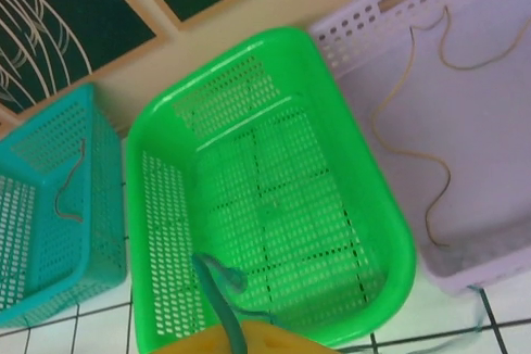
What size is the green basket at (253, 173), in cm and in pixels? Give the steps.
Real size ≈ 33.1 cm
Edges: (258, 35), (276, 319)
Size in the image = √((276 - 258)² + (319 - 35)²) = 285 px
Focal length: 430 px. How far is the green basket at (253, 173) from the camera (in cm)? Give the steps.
Distance from the camera = focal length × real size / size in the image = 430 × 33.1 / 285 = 49.9 cm
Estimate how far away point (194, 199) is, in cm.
57.7
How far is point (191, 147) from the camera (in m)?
0.612
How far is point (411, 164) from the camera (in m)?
0.450
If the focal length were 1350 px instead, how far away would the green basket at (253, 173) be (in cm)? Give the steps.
Distance from the camera = focal length × real size / size in the image = 1350 × 33.1 / 285 = 156.8 cm
